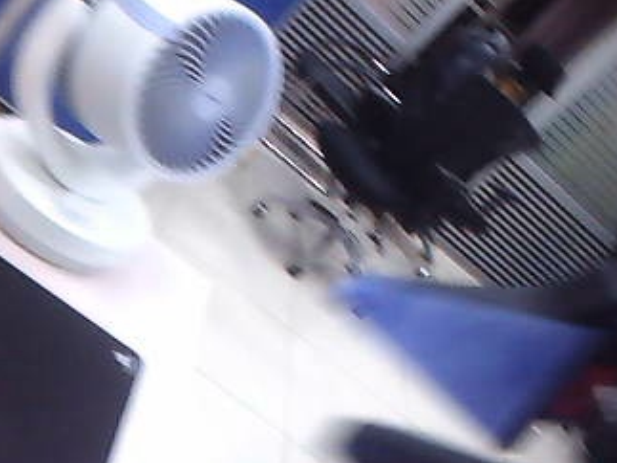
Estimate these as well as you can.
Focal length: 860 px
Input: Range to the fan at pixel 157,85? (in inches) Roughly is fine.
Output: 33 in or so.
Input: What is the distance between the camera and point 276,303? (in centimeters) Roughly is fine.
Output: About 311 cm.
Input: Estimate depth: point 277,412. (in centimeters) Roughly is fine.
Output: About 259 cm from the camera.
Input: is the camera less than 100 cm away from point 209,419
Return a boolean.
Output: False
